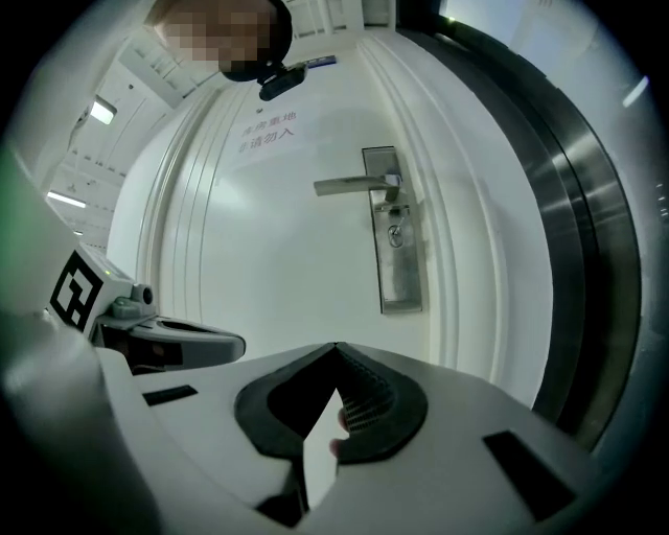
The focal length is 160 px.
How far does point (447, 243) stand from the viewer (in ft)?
0.703

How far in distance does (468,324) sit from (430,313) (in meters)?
0.064

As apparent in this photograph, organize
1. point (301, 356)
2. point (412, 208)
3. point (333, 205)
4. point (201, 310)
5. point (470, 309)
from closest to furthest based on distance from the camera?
point (301, 356) → point (470, 309) → point (412, 208) → point (333, 205) → point (201, 310)

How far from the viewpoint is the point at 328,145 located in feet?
1.011

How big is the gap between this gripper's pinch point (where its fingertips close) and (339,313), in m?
0.163

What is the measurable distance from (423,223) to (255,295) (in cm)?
34.6

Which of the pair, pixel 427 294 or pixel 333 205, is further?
pixel 333 205

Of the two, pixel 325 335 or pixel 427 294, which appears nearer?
pixel 427 294

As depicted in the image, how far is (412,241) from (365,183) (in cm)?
12.2

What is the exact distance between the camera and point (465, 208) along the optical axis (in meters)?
0.203

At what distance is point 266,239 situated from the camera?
30.9cm

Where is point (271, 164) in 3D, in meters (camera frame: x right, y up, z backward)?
(-0.158, 0.248, -0.330)

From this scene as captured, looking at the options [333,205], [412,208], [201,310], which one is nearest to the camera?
[412,208]

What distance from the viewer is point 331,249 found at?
0.924 ft

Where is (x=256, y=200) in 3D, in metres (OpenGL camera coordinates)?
(-0.183, 0.152, -0.325)

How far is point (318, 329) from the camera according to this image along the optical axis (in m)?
0.270

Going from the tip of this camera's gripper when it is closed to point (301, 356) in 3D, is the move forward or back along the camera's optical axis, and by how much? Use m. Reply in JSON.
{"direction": "back", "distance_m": 0.026}

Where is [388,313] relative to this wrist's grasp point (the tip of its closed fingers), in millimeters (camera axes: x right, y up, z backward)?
(94, -26, -143)

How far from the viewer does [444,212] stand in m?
0.219

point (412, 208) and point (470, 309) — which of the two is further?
point (412, 208)

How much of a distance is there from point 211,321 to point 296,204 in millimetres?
345

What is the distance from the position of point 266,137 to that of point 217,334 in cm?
48.9

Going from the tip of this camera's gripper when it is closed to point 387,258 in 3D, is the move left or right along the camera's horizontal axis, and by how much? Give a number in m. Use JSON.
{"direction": "right", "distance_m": 0.092}

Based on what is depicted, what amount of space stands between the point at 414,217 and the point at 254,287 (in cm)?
33.6

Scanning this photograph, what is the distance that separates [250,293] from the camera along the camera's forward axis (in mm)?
303

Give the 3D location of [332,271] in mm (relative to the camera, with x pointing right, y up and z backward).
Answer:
(-6, -9, -277)

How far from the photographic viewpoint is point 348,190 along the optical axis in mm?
226
